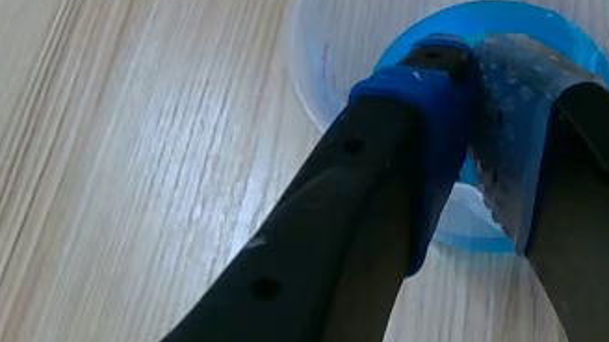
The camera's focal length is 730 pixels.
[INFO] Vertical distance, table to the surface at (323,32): 8 cm
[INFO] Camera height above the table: 23 cm
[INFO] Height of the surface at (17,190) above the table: 0 cm
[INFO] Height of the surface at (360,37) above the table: 6 cm
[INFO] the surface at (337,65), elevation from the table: 7 cm
